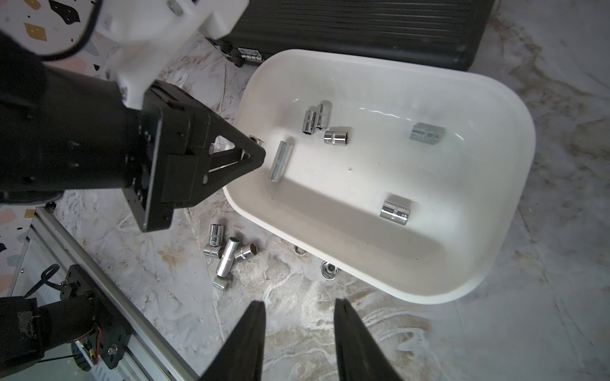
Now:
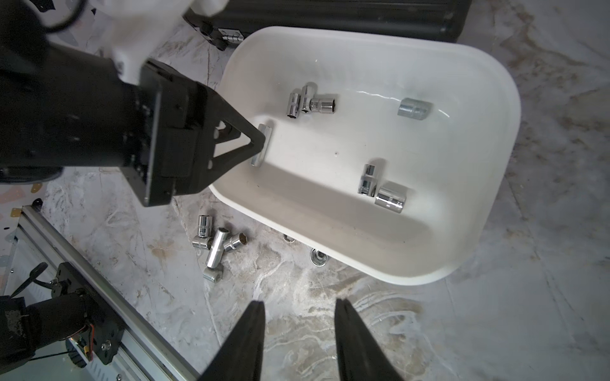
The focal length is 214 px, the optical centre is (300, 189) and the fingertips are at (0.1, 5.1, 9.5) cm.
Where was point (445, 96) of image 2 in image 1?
[459, 120]
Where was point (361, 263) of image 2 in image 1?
[372, 277]
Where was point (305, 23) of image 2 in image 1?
[323, 47]
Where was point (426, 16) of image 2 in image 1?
[439, 46]
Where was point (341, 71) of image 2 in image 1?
[356, 92]
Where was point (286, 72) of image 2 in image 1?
[303, 91]
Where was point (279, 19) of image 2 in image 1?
[298, 42]
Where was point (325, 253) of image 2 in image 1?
[335, 266]
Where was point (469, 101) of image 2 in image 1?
[482, 127]
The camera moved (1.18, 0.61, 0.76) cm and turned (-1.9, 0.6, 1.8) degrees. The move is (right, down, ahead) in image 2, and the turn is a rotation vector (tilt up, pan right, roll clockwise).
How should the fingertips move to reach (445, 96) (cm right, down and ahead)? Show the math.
Match in image 1: (459, 120)
Lens distortion: small, but non-square pixels can throw off triangulation
Estimated depth ≈ 19.0 cm
Right of the camera ≈ 12.9 cm
Down from the camera ≈ -7.7 cm
Offset = (right, down, depth) - fingertips = (12.9, -7.7, 19.0) - (0.1, 5.1, 9.5) = (12.8, -12.8, 9.5) cm
If I closed now, would that point be between the fingertips? no
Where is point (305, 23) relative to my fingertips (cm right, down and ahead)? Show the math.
Match in image 1: (323, 47)
Lens distortion: small
Corrected for the turn = (323, 47) rotated by (1.9, -0.6, -1.8) degrees = (317, 36)
Parallax in y = 36 - 23 = 13 px
Pixels from centre = 36 - 189 = -153 px
Depth = (focal length · move down - pixels from centre · move ahead) / parallax = (214 · 0.61 - (-153) · 0.76) / 13 = (130.54 - (-116.28)) / 13 = 246.82 / 13 = 19.0 cm
Right of the camera ≈ 0.5 cm
Down from the camera ≈ -13.7 cm
Offset = (right, down, depth) - fingertips = (0.5, -13.7, 19.0) - (0.1, 5.1, 9.5) = (0.4, -18.8, 9.5) cm
If I closed now, would that point be between the fingertips? no
